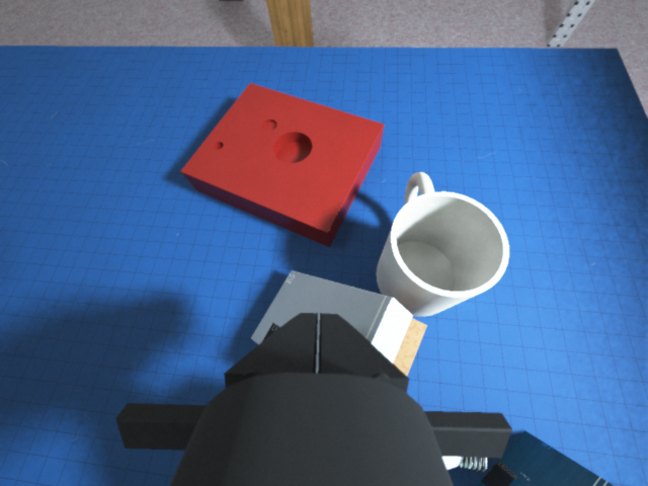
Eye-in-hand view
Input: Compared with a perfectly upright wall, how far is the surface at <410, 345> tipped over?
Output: 90 deg
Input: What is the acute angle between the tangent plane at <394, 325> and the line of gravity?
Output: 42 deg
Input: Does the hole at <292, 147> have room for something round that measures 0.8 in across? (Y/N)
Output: Y
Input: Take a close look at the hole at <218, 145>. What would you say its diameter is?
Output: 0.4 in
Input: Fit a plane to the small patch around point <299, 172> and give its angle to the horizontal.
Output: 0 deg
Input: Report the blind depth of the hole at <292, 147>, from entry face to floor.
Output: 0.6 in
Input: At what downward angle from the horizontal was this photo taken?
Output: 67 deg
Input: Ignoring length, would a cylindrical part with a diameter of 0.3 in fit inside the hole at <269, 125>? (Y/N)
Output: Y
